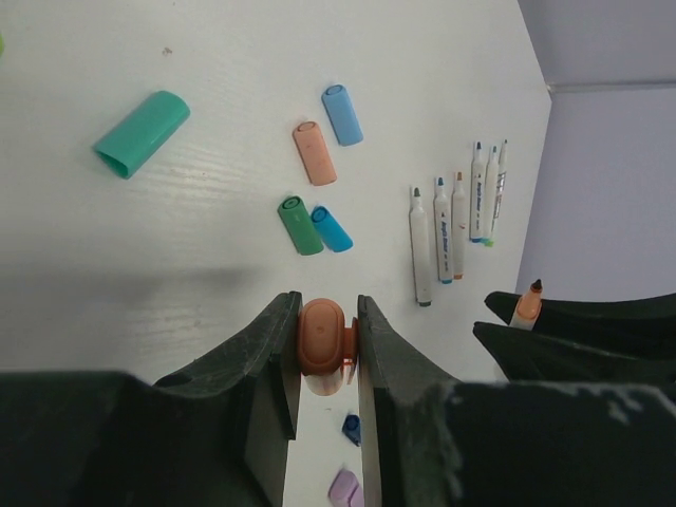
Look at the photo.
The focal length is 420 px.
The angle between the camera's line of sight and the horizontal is 33 degrees.
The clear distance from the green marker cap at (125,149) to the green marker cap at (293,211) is 6.6 cm.
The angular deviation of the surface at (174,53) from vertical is 90 degrees.
